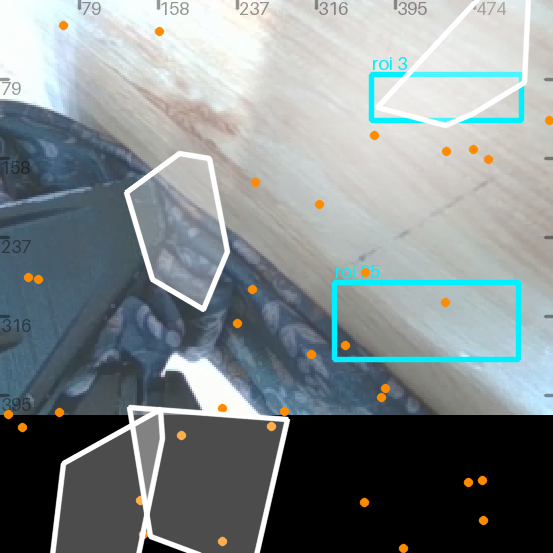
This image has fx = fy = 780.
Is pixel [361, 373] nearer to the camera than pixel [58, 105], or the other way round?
pixel [361, 373]
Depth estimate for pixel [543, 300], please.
8.7 centimeters
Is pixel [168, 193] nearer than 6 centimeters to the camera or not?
no
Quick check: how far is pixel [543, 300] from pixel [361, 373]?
4.4 centimeters
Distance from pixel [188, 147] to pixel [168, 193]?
1.7 centimeters
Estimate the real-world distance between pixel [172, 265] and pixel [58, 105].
4.4 centimeters
